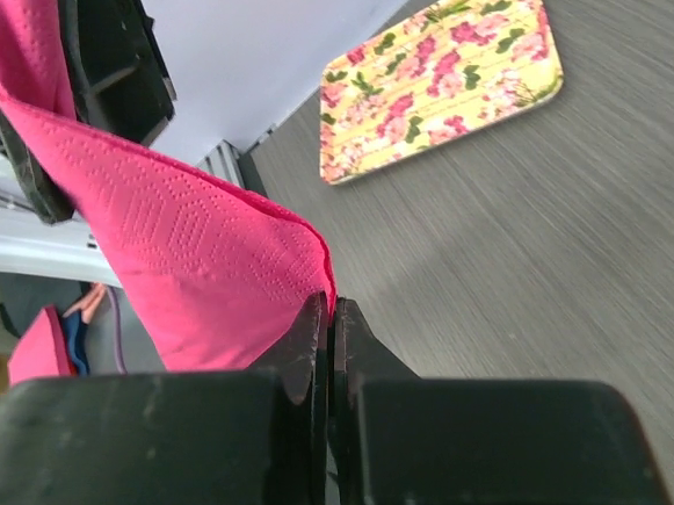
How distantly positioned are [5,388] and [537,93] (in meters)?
2.762

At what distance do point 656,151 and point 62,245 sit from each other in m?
0.544

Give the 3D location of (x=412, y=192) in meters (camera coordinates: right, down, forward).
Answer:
(0.085, -0.068, 0.513)

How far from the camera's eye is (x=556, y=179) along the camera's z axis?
420 mm

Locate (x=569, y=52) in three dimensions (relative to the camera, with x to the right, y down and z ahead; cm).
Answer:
(23.7, -20.3, 45.7)

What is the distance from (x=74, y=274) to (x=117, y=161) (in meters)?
0.398

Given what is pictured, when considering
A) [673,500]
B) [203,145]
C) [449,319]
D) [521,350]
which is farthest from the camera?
[203,145]

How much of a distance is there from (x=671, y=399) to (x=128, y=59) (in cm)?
39.1

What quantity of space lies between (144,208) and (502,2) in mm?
543

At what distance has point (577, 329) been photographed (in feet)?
1.202

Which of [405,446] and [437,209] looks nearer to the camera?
[405,446]

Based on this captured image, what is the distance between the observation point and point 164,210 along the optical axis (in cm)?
12.7

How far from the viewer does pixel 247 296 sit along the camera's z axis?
0.145m

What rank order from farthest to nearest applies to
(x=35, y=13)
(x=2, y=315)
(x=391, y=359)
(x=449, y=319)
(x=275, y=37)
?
(x=2, y=315) → (x=275, y=37) → (x=449, y=319) → (x=35, y=13) → (x=391, y=359)

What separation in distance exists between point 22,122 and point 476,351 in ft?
1.249

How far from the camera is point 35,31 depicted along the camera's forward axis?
0.125 meters

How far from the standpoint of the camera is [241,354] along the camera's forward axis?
156 mm

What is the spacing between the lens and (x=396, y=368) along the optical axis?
8.6 centimetres

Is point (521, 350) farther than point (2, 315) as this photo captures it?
No

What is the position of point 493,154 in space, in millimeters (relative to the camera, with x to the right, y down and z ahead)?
(162, -101, 467)

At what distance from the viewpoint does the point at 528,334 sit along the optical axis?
38.7 centimetres

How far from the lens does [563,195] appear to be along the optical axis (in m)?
0.411

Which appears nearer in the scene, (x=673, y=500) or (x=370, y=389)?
(x=370, y=389)
